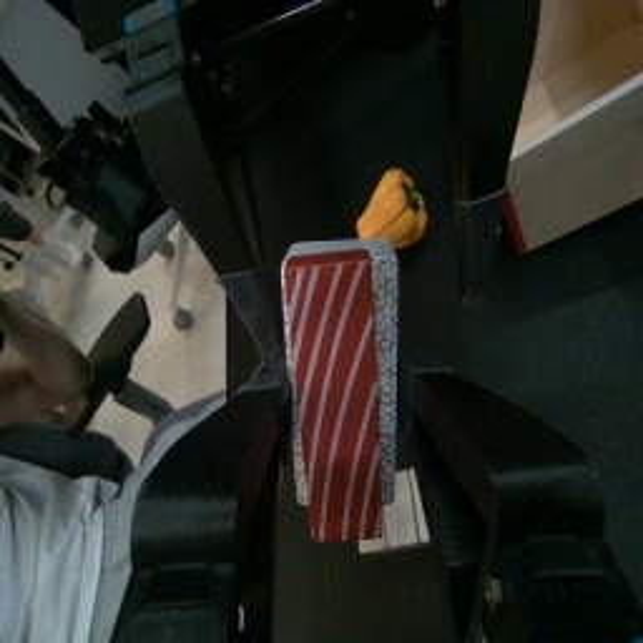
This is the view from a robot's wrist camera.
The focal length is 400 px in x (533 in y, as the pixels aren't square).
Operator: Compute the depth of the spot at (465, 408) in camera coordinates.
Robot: 3.7 inches.
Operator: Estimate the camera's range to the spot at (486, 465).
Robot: 2.9 inches.
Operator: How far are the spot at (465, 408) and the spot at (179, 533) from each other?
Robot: 2.6 inches.
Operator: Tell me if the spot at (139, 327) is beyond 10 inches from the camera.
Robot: Yes.
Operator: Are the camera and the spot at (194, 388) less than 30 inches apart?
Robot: No.
